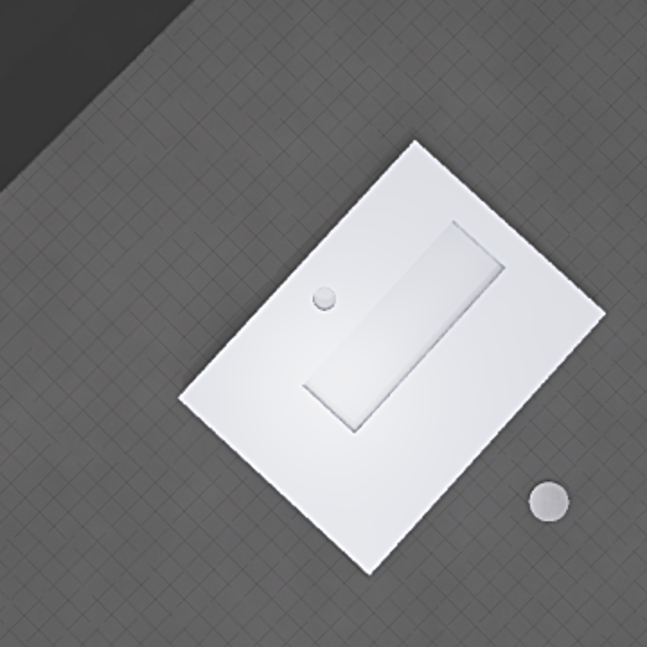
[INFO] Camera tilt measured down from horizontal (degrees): 88
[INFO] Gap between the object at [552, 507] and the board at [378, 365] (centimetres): 4
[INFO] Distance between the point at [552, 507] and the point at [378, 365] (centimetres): 13
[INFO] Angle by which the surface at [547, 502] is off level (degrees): 0
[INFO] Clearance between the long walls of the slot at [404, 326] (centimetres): 4
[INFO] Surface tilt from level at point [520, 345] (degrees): 0
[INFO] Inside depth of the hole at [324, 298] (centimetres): 1
